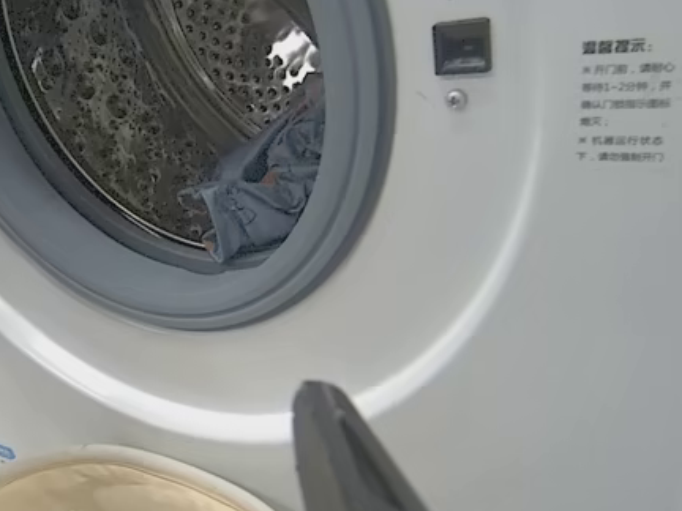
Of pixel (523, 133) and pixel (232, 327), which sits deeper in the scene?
Pixel (232, 327)
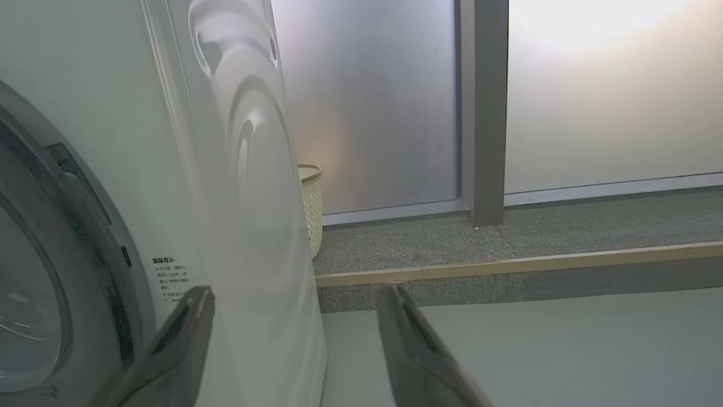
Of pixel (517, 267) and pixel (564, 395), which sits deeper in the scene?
Pixel (517, 267)
